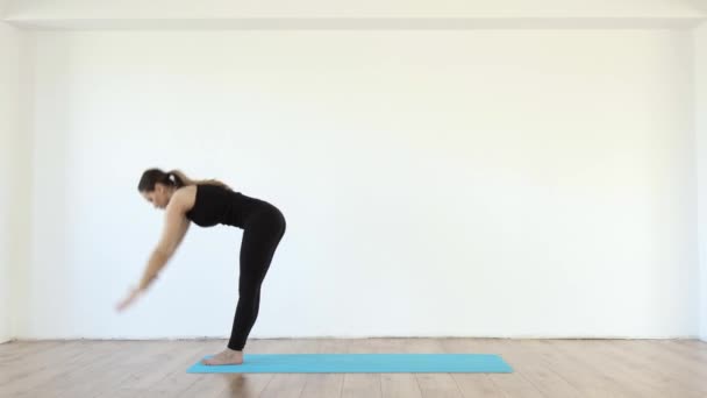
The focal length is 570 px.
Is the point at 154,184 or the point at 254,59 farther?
the point at 254,59

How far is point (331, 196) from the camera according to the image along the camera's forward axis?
410 centimetres

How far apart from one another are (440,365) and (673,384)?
42.8 inches

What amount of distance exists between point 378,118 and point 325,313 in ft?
4.80

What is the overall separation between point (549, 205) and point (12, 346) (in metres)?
3.83

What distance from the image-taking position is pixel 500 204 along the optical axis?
161 inches

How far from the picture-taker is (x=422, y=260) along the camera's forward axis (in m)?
4.07

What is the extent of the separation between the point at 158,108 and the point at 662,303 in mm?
3882

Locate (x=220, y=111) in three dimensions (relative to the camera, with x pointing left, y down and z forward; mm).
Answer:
(978, -645, 4156)

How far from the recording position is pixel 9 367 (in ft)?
10.1

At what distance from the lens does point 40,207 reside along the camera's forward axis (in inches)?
162

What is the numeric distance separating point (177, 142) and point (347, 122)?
1252mm

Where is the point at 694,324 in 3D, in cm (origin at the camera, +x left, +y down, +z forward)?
(-241, 88, 400)

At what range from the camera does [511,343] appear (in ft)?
12.4

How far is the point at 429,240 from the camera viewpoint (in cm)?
407

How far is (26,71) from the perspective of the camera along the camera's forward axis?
4.17m

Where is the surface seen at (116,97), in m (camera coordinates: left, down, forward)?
(1.74, -0.75, 4.17)

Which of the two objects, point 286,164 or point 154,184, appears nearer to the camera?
point 154,184

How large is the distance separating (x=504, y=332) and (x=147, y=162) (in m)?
2.85

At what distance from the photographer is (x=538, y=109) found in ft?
13.5
